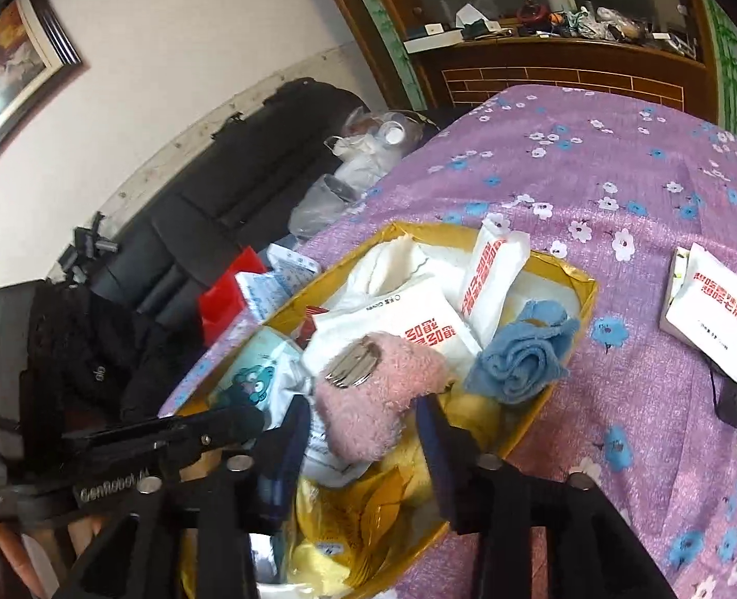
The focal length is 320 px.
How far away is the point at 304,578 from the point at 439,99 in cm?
155.1

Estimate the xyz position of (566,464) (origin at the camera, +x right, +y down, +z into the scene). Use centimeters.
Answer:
(10.8, 8.6, 13.1)

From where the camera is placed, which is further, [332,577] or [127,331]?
[127,331]

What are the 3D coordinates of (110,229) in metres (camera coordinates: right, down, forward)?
(-0.972, -0.287, 0.898)

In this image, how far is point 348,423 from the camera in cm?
12.0

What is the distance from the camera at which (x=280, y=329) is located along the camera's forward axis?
0.243 meters

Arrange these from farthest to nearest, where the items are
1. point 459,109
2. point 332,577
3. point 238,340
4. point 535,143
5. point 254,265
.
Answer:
1. point 459,109
2. point 254,265
3. point 535,143
4. point 238,340
5. point 332,577

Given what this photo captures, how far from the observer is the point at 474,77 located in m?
0.982

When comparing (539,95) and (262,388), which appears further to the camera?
(539,95)

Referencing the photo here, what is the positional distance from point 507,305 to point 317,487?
6.26 inches

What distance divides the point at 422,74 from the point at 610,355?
1431 millimetres

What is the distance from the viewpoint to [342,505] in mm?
113

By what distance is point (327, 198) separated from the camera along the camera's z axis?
2.935 feet

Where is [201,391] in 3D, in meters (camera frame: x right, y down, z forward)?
(-0.128, 0.069, 0.213)

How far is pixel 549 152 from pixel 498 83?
2.986ft

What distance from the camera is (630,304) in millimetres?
171

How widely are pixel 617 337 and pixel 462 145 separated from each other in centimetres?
32.8

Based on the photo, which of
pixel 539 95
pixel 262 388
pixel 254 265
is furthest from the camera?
pixel 254 265

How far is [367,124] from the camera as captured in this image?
103.8cm

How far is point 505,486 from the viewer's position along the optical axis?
0.063 metres

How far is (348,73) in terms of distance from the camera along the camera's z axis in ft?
4.545

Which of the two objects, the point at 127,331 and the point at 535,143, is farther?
the point at 127,331

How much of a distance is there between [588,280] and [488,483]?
0.466ft
